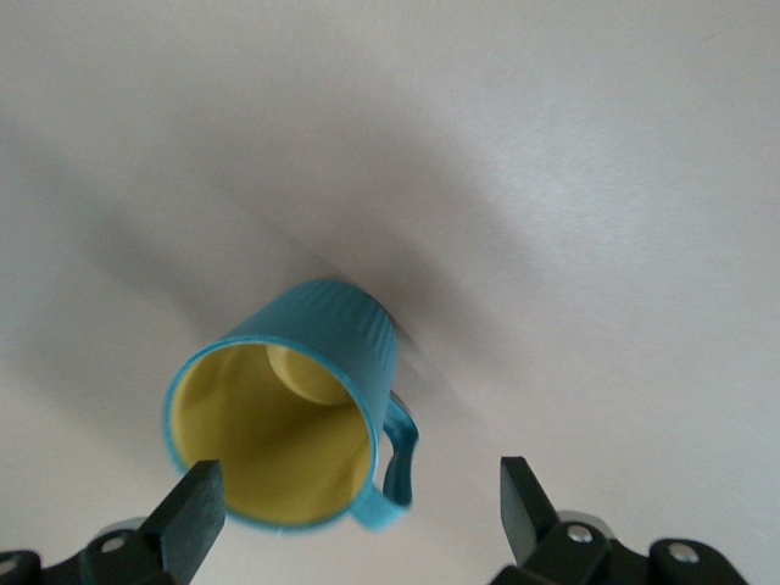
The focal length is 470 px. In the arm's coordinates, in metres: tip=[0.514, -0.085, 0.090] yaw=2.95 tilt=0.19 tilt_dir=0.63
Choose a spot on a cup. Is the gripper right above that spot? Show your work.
Cup: at (293, 402)
Where the gripper would land: (366, 452)
Error right in the image ~ -0.052 m
Error up in the image ~ -0.018 m, ignoring height (the point only appears above the landing spot because of the viewpoint)
Image right, in the arm's axes = (cos(yaw), sin(yaw)) = (cos(2.95), sin(2.95)) = (-0.982, 0.190)
Image up, in the arm's axes = (-sin(yaw), cos(yaw)) = (-0.190, -0.982)
Move = error right * image right + error up * image up = -0.052 * (-0.982, 0.190) + (-0.018) * (-0.190, -0.982) = (0.054, 0.008) m
Goal = tip + move = (0.514, -0.085) + (0.054, 0.008) = (0.568, -0.077) m
Length of the move = sqrt(0.054**2 + 0.008**2) = 0.055 m
Lined up (within 0.02 m)? 0.055 >= 0.02, so no
